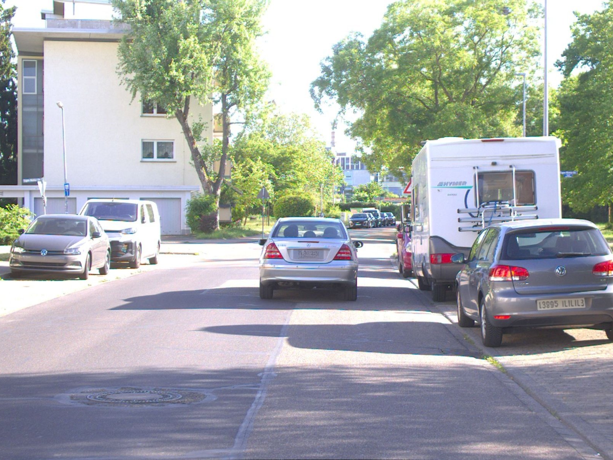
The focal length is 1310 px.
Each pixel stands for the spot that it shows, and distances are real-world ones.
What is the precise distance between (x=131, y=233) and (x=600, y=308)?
70.5ft

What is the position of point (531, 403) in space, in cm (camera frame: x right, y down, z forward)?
(193, 147, 1122)

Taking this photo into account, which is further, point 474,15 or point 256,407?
point 474,15

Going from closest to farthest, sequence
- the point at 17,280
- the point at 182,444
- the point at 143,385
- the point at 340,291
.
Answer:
the point at 182,444 < the point at 143,385 < the point at 340,291 < the point at 17,280

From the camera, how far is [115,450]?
8570 millimetres

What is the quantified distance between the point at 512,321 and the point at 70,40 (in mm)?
68087

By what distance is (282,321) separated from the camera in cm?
1851

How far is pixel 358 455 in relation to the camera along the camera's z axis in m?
8.45

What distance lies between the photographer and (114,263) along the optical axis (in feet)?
103

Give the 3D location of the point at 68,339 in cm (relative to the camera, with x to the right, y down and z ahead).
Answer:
(-292, 134, 1612)

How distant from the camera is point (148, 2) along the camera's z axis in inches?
2906

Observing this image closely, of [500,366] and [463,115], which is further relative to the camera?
[463,115]

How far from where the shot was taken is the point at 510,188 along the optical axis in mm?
26576

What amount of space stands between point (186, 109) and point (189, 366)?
62.6 m

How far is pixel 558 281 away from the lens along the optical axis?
49.6ft

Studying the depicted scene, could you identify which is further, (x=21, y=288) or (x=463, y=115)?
(x=463, y=115)

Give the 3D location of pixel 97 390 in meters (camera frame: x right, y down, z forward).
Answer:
(-1.81, 1.38, 11.40)

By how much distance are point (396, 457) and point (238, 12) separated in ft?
222

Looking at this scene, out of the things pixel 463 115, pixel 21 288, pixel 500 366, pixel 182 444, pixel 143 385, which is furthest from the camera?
pixel 463 115

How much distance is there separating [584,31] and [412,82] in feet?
36.5

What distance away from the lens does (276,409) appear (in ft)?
34.2

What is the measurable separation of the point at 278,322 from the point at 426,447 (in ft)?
31.0

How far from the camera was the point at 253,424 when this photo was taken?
390 inches
